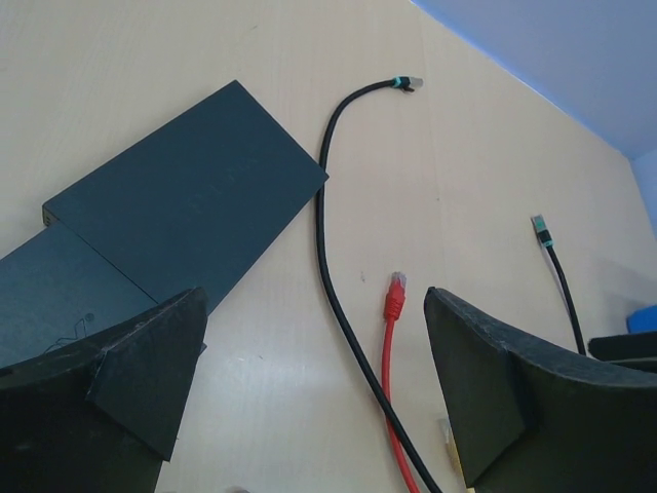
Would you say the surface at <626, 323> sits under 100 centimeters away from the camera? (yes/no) yes
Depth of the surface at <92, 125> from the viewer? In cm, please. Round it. 25 centimeters
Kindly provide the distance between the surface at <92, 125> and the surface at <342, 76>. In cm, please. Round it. 24 centimeters
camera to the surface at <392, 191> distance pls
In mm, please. 380 millimeters
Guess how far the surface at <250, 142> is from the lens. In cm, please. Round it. 28 centimeters
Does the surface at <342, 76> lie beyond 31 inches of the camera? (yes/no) no
